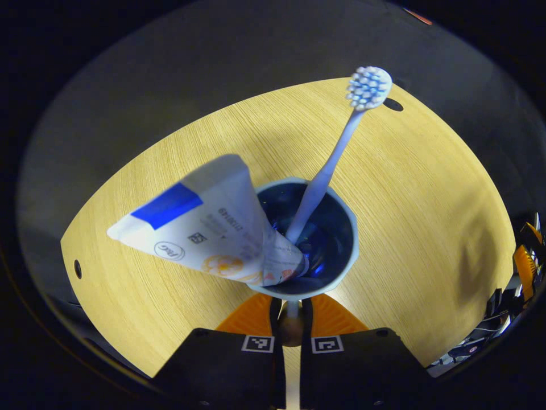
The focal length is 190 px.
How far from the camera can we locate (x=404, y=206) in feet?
0.65

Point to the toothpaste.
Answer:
(199, 228)

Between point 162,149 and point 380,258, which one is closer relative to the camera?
point 380,258

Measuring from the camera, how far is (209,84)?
7.45 inches

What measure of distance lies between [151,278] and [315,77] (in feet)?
1.51

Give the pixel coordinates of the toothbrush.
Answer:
[333, 162]

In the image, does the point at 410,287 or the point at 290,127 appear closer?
the point at 410,287

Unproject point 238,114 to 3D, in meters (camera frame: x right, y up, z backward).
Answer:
(-0.060, 0.164, -0.257)

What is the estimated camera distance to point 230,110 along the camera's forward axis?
0.843 feet

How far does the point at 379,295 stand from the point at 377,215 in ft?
0.38

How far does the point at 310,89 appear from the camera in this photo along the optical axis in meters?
0.27

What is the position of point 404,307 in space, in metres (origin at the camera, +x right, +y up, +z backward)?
(0.168, -0.154, -0.156)

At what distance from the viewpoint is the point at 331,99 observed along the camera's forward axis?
0.26 metres

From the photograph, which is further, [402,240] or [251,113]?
[251,113]

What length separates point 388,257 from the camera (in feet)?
0.59

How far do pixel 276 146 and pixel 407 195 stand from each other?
0.20 metres

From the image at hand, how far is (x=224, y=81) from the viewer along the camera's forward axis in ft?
0.64

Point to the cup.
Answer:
(345,267)

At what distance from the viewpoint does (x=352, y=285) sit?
0.573 ft

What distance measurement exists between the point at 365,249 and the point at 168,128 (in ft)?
1.11
